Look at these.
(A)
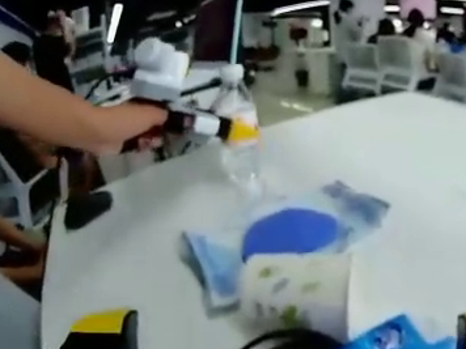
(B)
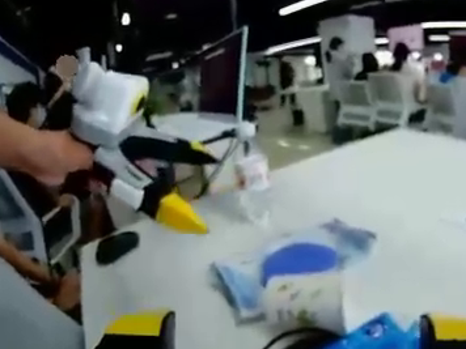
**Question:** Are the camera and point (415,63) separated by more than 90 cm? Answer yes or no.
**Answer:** Yes

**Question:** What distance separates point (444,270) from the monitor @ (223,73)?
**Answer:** 68 cm

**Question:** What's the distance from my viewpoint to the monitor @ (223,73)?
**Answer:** 73 cm

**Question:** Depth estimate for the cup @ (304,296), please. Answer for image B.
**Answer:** 23 cm

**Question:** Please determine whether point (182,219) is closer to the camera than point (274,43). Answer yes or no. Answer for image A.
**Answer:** Yes

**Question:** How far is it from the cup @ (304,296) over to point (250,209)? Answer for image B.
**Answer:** 28 cm

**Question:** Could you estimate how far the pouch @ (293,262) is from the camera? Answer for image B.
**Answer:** 36 cm

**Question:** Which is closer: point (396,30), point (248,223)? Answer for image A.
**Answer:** Point (248,223)

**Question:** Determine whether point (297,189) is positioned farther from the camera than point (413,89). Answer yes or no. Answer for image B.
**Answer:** No

